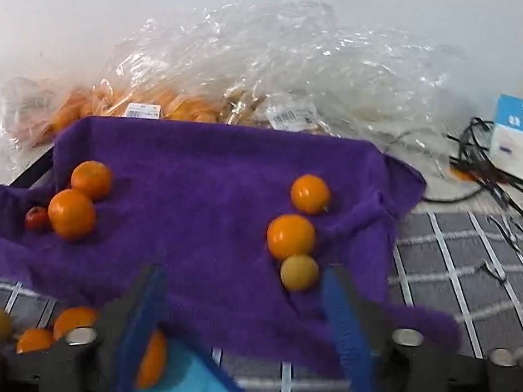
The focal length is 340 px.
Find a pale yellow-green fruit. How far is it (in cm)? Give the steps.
Position in the image: (299, 273)
Opposite edges: (299, 255), (299, 291)
Span in the image = 291 - 255 = 36 px
Real span ≈ 2.4 cm
Depth = focal length × real span / span in the image = 340 × 2.4 / 36 = 22.7 cm
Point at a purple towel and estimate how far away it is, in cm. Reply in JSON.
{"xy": [193, 216], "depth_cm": 28.4}
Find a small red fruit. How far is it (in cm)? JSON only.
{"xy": [35, 219], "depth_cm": 26.1}
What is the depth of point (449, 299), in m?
0.203
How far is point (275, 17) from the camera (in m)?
0.398
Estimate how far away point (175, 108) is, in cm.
38.6
